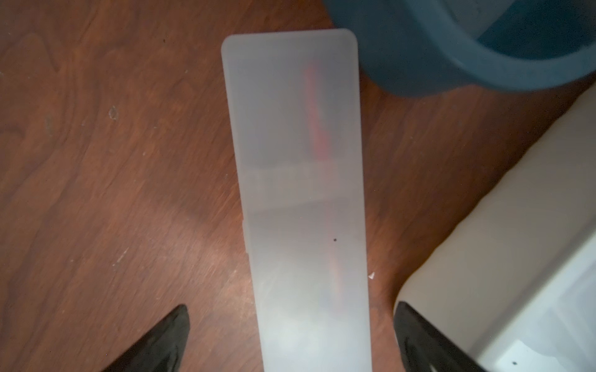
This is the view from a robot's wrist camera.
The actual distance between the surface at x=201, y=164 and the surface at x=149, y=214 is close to 1.8 inches.
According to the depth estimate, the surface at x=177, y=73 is 4.9 inches from the camera.
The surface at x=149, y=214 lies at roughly 5.3 inches from the camera.
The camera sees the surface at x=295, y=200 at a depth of 5.3 inches.
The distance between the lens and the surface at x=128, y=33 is 4.7 inches.
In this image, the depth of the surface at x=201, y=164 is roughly 5.2 inches.
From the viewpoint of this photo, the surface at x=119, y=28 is 4.6 inches away.
